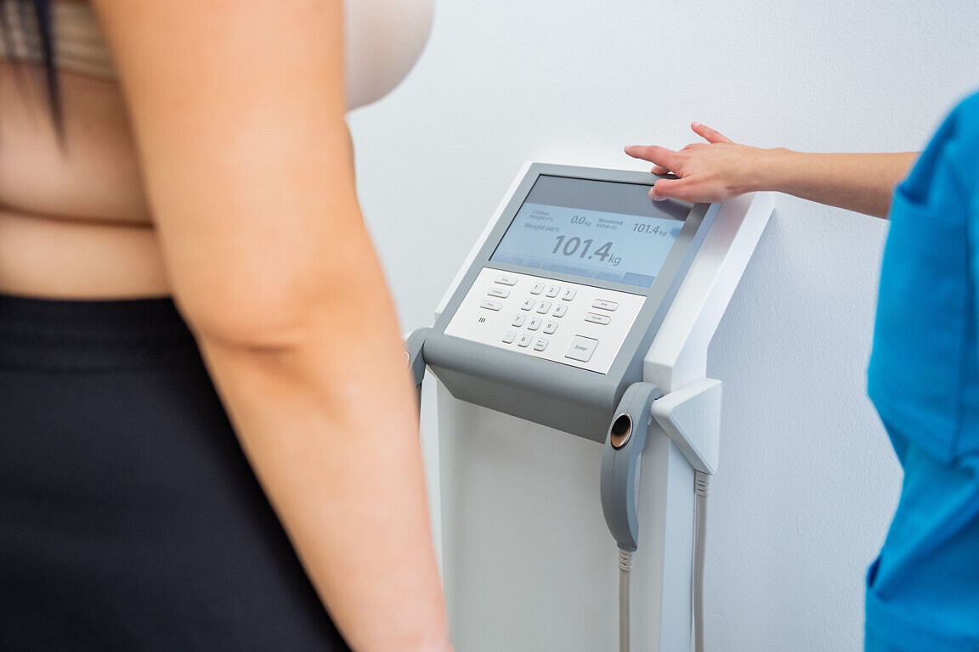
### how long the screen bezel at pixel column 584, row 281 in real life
0.24 m

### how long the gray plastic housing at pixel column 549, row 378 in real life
0.37 m

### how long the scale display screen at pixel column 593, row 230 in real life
0.21 m

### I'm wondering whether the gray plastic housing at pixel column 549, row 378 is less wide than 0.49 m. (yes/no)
yes

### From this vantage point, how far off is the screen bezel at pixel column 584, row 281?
1.32 m

